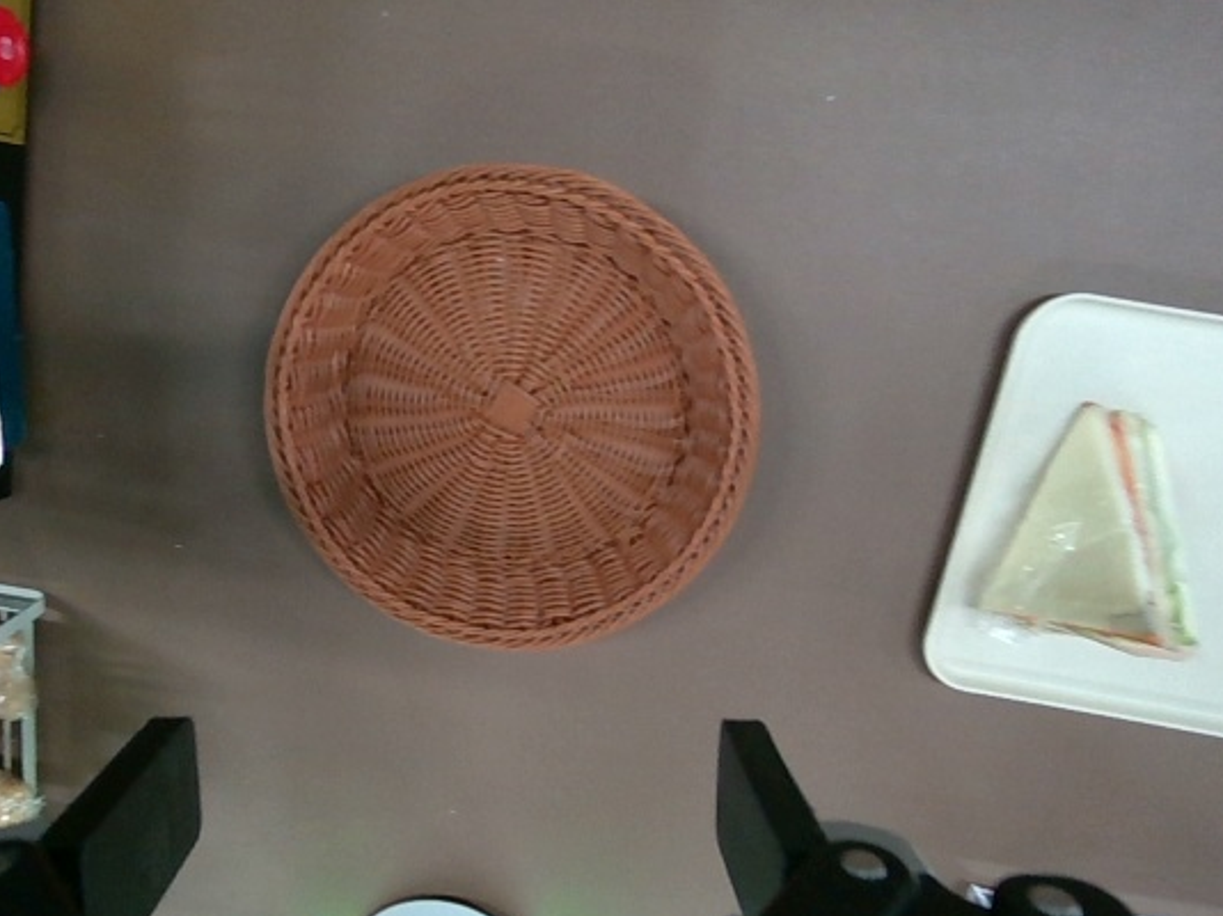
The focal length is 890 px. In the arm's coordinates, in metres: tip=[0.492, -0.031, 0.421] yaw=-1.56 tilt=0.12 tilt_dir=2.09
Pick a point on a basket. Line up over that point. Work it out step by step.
Basket: at (511, 385)
Going straight down, the gripper lands at: (574, 388)
Offset right in the picture ~ -0.039 m
Offset up in the picture ~ 0.001 m
Picture right, in the arm's axes = (cos(yaw), sin(yaw)) = (cos(-1.56), sin(-1.56)) = (0.011, -1.000)
Picture up, in the arm's axes = (-sin(yaw), cos(yaw)) = (1.000, 0.011)
Move = offset right * picture right + offset up * picture up = -0.039 * (0.011, -1.000) + 0.001 * (1.000, 0.011) = (0.001, 0.039) m
New position = tip + move = (0.492, -0.031) + (0.001, 0.039) = (0.493, 0.008) m
Distance to move = sqrt(0.001**2 + 0.039**2) = 0.039 m
Lined up before moving (within 0.02 m)? 0.039 >= 0.02, so no
